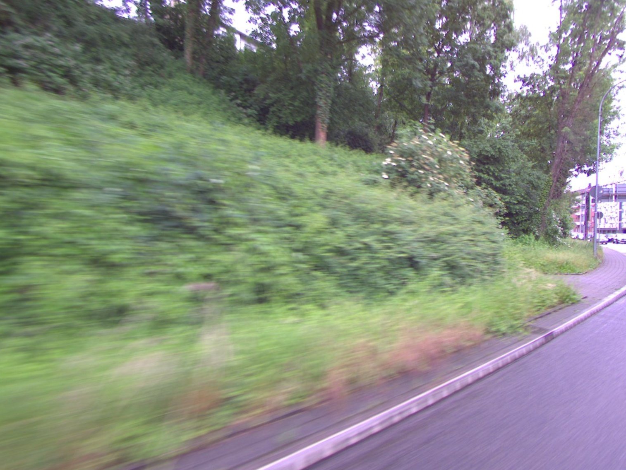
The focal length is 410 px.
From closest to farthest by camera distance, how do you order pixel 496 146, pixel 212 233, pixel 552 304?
pixel 212 233 → pixel 552 304 → pixel 496 146

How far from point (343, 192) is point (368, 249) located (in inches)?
54.6

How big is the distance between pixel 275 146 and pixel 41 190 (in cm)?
970

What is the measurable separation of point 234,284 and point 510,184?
21894 mm

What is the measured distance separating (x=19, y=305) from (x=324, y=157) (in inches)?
436

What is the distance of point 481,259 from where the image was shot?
7.65m

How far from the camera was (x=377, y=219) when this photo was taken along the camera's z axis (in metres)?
6.45

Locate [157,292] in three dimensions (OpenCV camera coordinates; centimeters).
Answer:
(-154, 54, 420)

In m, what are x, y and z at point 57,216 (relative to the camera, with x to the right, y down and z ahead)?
(-2.39, -0.17, 4.02)

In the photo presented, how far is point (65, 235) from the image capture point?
151 inches

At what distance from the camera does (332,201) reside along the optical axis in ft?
21.2

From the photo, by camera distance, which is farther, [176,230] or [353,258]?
[353,258]

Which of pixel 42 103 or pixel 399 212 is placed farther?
pixel 399 212

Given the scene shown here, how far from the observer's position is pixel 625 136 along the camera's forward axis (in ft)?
69.4

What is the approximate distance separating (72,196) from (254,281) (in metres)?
2.02

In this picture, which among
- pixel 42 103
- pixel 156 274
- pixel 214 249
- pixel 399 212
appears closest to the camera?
pixel 156 274

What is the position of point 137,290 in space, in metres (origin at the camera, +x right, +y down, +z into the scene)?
(-1.60, 0.49, 3.89)

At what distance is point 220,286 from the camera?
454cm

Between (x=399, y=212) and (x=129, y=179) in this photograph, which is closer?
(x=129, y=179)

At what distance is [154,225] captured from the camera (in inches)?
174

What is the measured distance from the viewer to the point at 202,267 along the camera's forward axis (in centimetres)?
434

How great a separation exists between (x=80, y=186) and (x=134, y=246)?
2.72ft

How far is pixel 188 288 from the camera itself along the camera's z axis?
13.5 ft
